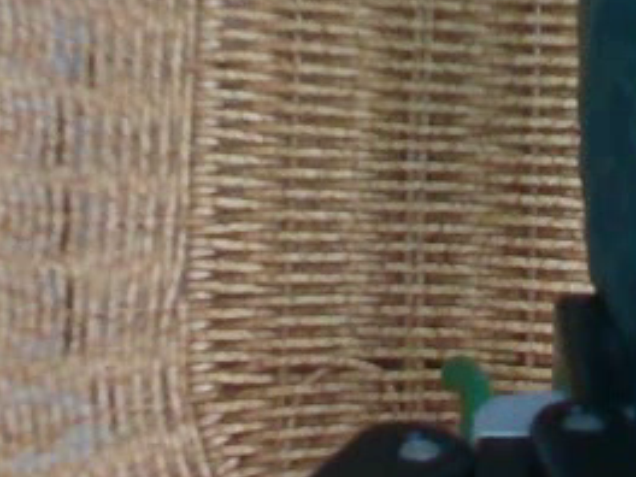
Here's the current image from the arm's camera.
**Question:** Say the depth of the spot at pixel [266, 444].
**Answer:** I'd say 37.1cm.

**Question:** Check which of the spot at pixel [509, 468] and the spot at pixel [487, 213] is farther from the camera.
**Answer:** The spot at pixel [487, 213] is further.

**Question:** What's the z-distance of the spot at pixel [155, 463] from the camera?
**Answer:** I'd say 36.6cm.

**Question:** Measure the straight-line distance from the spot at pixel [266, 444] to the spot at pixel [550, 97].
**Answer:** Somewhere around 11.1cm.

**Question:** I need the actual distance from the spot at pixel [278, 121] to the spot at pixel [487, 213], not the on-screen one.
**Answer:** I get 5.9cm.

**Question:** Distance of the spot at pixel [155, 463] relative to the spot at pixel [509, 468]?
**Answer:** Estimated: 23.6cm.

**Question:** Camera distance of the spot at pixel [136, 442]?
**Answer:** It's about 36.5cm away.

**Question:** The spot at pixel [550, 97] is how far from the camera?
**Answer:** It's 35.1cm away.

